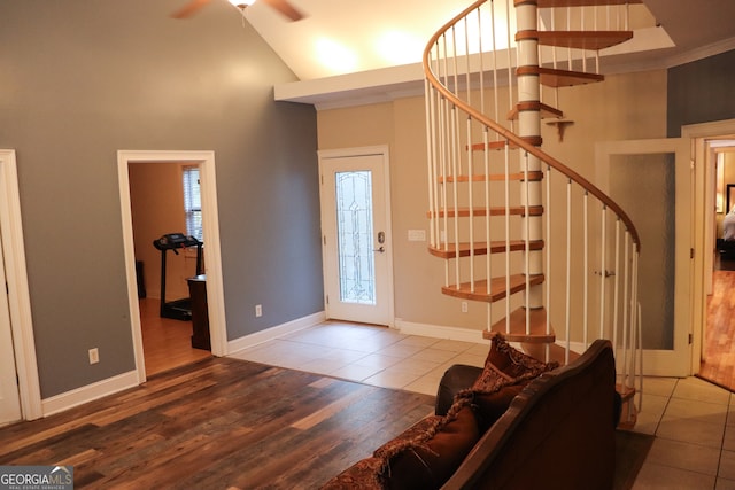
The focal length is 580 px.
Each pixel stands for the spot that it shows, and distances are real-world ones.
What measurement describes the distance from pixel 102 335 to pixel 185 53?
8.33 feet

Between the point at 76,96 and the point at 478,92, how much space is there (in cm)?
341

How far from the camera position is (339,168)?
21.5 feet

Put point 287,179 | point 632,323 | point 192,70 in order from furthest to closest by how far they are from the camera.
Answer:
point 287,179, point 192,70, point 632,323

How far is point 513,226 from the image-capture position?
5.32 meters

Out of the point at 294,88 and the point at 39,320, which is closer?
the point at 39,320

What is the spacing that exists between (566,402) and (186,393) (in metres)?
3.39

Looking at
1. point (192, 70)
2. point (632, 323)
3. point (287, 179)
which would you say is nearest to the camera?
point (632, 323)

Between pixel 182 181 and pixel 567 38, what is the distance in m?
5.63

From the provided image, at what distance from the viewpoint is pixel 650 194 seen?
4.59m

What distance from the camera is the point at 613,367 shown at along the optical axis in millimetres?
2750

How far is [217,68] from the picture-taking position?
545 cm

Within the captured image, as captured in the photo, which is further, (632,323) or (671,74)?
(671,74)

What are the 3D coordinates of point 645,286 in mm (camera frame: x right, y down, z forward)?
(2244, 333, 4680)

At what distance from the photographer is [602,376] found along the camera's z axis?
2510 millimetres

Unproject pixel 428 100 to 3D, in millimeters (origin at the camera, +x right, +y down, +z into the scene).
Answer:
(407, -958, 3846)

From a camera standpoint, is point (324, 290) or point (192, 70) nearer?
point (192, 70)

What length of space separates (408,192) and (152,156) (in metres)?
2.49

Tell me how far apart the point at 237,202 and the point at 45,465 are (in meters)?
2.87

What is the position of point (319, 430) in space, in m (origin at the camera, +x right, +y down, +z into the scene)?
(-0.32, 1.23, 3.84)

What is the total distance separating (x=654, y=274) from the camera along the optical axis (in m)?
4.64

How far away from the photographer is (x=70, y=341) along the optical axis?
4.36 metres

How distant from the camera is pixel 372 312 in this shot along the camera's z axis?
21.4ft
